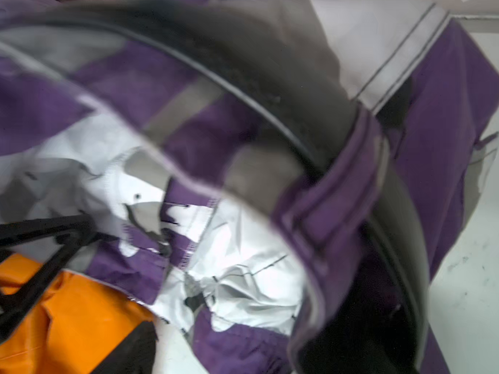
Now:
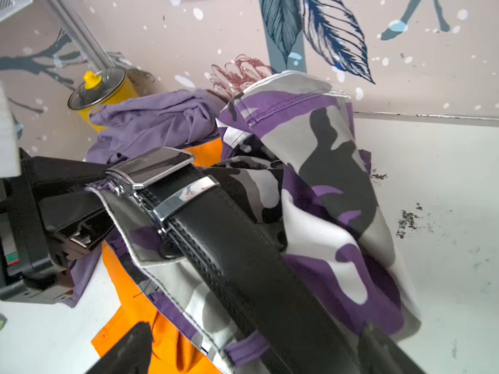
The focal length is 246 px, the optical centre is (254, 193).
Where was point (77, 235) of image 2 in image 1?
moved
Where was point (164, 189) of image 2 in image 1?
moved
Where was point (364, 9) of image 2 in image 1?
out of view
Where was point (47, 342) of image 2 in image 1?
out of view
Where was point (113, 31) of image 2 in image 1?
out of view
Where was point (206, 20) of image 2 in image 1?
out of view
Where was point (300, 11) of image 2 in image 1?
out of view
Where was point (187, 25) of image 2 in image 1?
out of view
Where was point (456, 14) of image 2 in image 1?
out of view
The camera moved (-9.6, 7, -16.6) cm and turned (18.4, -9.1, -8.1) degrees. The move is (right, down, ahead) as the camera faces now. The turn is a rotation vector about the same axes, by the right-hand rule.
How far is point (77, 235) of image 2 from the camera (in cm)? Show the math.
Match in image 1: it moved, so can't triangulate
Depth ≈ 17.4 cm
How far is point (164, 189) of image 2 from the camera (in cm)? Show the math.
Match in image 1: it moved, so can't triangulate
Depth ≈ 14.0 cm
